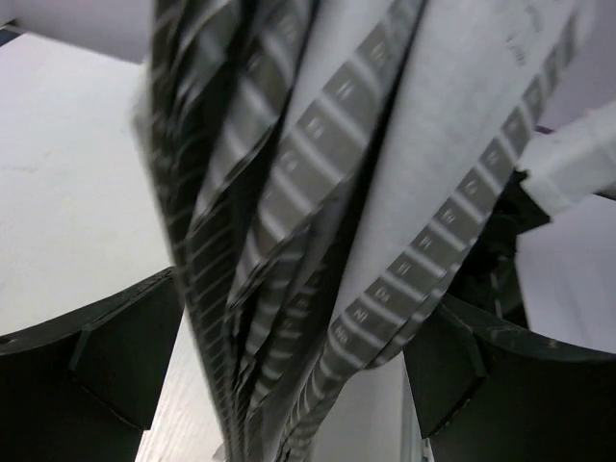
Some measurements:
Pixel column 30, row 218 sits 40.2 cm from the camera.
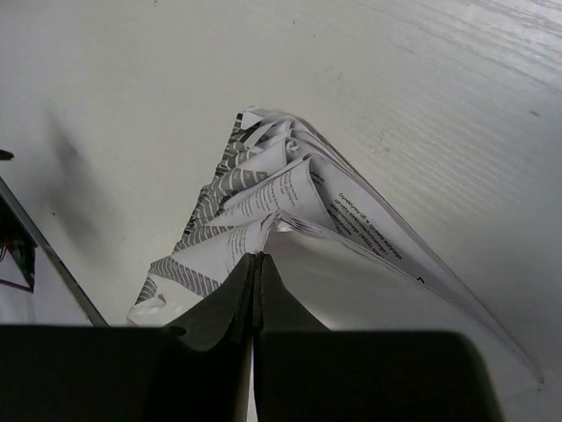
Pixel column 523, row 237 sits 14.4 cm from the camera.
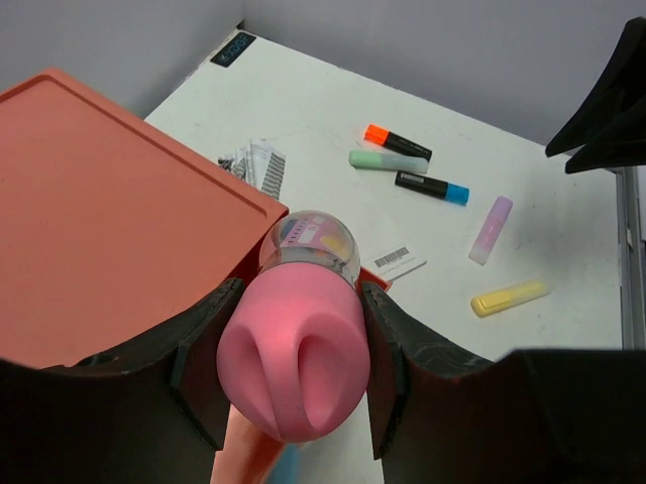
Pixel column 222, row 138 sits 56.5 cm from the camera.
